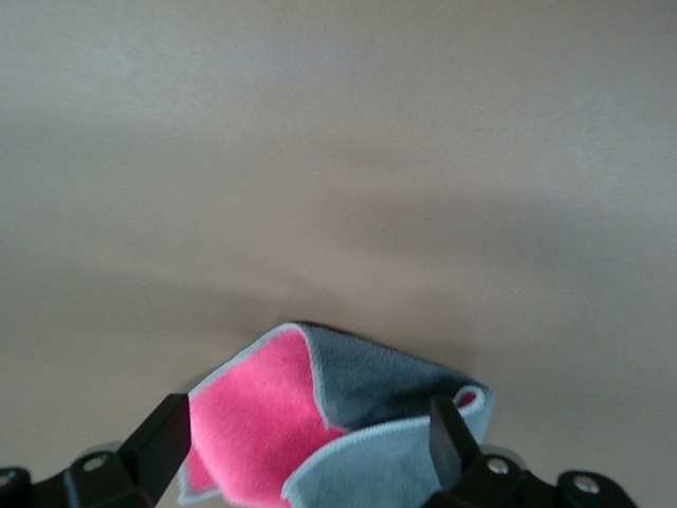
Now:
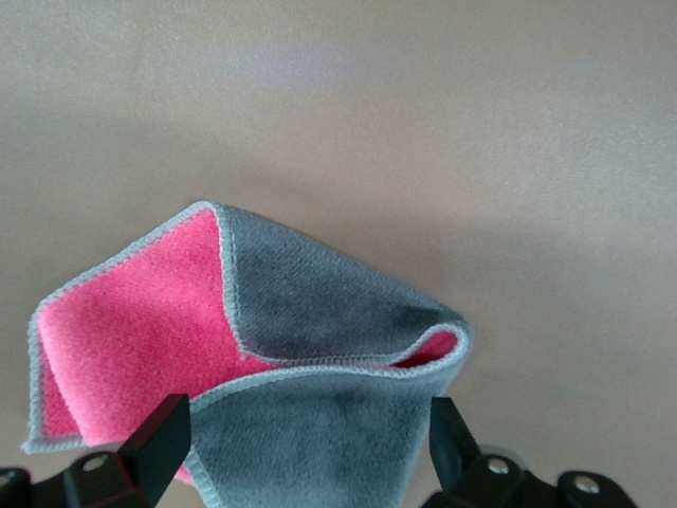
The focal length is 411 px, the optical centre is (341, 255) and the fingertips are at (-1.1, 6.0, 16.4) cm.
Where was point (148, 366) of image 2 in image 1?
[262, 443]
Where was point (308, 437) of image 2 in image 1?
[378, 487]
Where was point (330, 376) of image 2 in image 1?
[389, 435]
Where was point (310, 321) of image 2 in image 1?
[374, 400]
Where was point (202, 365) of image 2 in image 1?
[297, 436]
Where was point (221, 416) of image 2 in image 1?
[317, 476]
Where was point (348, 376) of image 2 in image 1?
[402, 434]
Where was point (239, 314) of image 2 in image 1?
[325, 401]
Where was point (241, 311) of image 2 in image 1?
[326, 399]
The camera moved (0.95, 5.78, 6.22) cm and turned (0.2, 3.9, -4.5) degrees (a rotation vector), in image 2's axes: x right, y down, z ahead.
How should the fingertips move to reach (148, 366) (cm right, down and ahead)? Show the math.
Match in image 1: (262, 443)
Lens distortion: small
Corrected for the turn = (262, 443) rotated by (-0.2, -3.9, 4.5) degrees = (217, 440)
Disparity in y = 440 - 366 = 74 px
Pixels from centre = 440 - 255 = 185 px
Depth = (focal length * move down - pixels from centre * move ahead) / disparity = (411 * 5.78 - 185 * 6.22) / 74 = (2375.58 - 1150.7) / 74 = 1224.88 / 74 = 16.6 cm
Right of the camera = (x - centre x) * depth / focal length = (148 - 341) * 16.6 / 411 = -7.8 cm
Down from the camera = (y - centre y) * depth / focal length = (366 - 255) * 16.6 / 411 = 4.5 cm
From the fingertips = (right, down, depth) - fingertips = (-7.8, 4.5, 16.6) - (-1.1, 6.0, 16.4) = (-6.7, -1.5, 0.2) cm
Is that point where the fingertips would close? no
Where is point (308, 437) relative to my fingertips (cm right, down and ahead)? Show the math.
Match in image 1: (378, 487)
Lens distortion: small
Corrected for the turn = (378, 487) rotated by (-0.2, -3.9, 4.5) degrees = (332, 489)
Disparity in y = 489 - 437 = 52 px
Pixels from centre = 489 - 255 = 234 px
Depth = (focal length * move down - pixels from centre * move ahead) / disparity = (411 * 5.78 - 234 * 6.22) / 52 = (2375.58 - 1455.48) / 52 = 920.1 / 52 = 17.7 cm
Right of the camera = (x - centre x) * depth / focal length = (308 - 341) * 17.7 / 411 = -1.4 cm
Down from the camera = (y - centre y) * depth / focal length = (437 - 255) * 17.7 / 411 = 7.8 cm
From the fingertips = (right, down, depth) - fingertips = (-1.4, 7.8, 17.7) - (-1.1, 6.0, 16.4) = (-0.3, 1.8, 1.3) cm
Is that point where the fingertips would close? no
